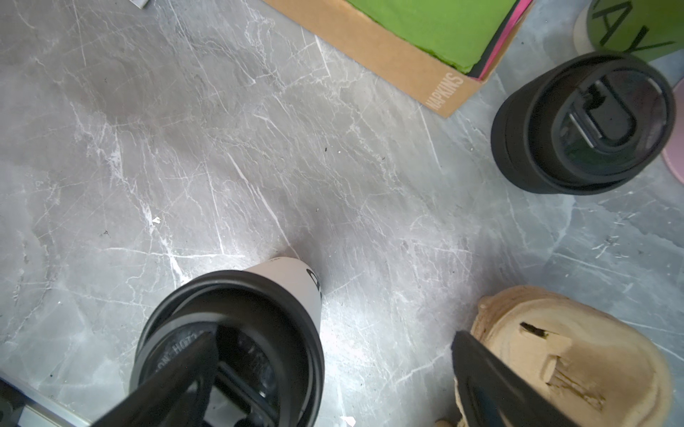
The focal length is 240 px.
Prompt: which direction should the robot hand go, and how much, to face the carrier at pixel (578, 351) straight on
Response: Right by 18cm and down by 8cm.

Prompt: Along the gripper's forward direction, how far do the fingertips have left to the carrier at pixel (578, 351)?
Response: 5cm.

